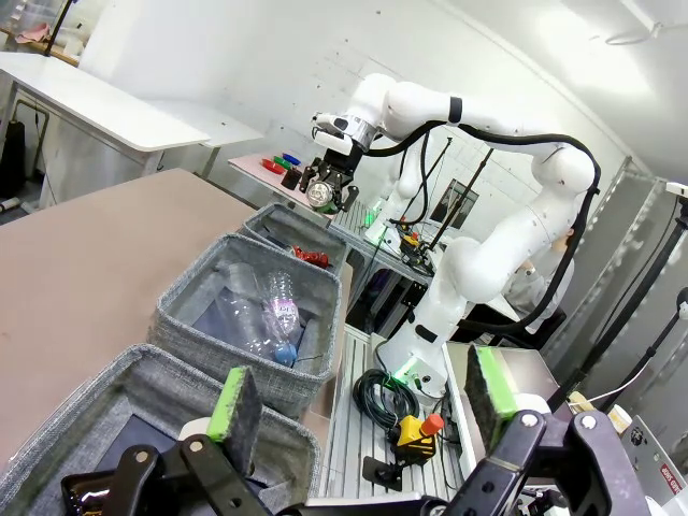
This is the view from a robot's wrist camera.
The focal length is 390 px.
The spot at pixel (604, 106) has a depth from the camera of 2.81 m.
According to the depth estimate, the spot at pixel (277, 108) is 3.24 m from the camera.
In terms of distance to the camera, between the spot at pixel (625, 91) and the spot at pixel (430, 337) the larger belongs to the spot at pixel (625, 91).
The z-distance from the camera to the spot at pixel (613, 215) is 3.19 m.
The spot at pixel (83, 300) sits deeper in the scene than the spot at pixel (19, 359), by 0.13 m.
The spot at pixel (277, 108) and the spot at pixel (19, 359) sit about 3.29 m from each other.
